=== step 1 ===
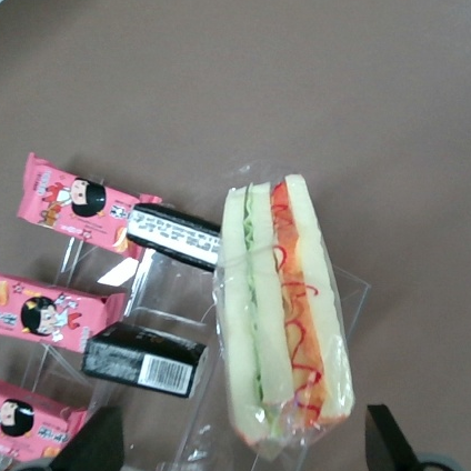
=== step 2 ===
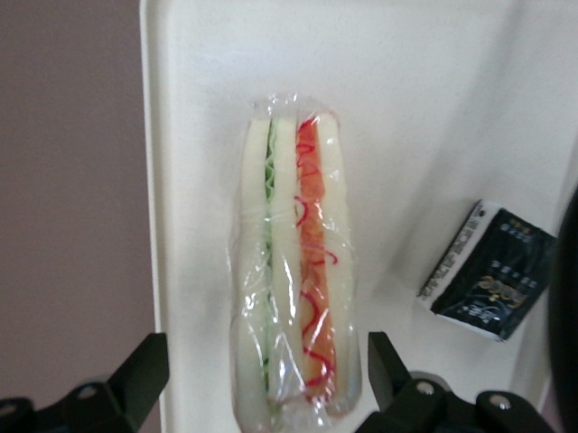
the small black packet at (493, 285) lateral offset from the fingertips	Right 4.8 inches.
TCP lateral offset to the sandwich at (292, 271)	Right 0.4 inches.
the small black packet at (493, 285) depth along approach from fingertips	1.7 inches.
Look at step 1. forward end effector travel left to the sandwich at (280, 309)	1.8 inches.
